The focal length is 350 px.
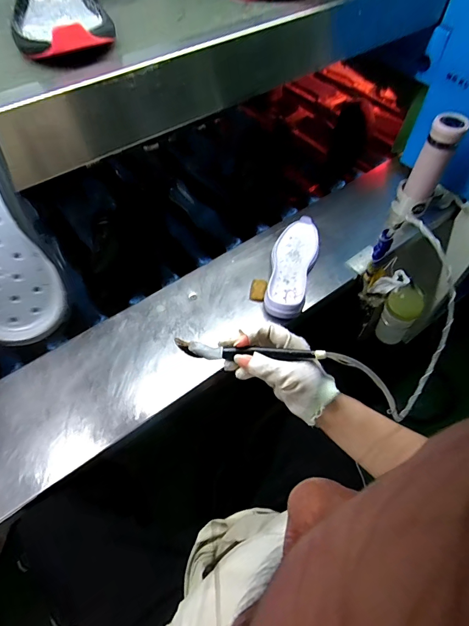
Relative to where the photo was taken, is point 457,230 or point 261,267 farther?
point 457,230

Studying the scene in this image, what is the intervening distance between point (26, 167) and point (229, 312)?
545 mm

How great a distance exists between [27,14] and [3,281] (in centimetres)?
39.9

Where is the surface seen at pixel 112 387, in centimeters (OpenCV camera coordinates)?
(-22.7, 13.8, 65.1)

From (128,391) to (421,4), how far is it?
38.30 inches

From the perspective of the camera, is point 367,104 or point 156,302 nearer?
point 156,302

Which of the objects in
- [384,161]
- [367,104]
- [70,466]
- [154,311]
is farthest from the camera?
[367,104]

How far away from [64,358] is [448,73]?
3.315 ft

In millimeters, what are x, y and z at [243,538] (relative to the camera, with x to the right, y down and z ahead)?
(11, 301, 469)

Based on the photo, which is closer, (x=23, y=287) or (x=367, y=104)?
(x=23, y=287)

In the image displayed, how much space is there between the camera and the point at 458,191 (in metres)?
0.936

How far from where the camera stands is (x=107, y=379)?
66.0cm

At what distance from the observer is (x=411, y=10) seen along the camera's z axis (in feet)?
2.397

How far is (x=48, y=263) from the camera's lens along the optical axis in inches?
15.71

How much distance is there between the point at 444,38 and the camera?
29.55 inches

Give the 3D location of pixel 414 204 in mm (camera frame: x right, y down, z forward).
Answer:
(438, -264, 855)

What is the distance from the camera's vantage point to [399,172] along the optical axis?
3.313 feet

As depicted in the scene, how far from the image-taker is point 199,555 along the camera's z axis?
0.479 metres

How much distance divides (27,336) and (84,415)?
0.281 metres

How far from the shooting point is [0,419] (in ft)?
2.005

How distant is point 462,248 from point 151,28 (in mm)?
934

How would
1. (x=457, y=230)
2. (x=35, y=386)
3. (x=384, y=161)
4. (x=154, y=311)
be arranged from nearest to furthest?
1. (x=35, y=386)
2. (x=154, y=311)
3. (x=457, y=230)
4. (x=384, y=161)

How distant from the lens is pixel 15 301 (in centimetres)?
40.5
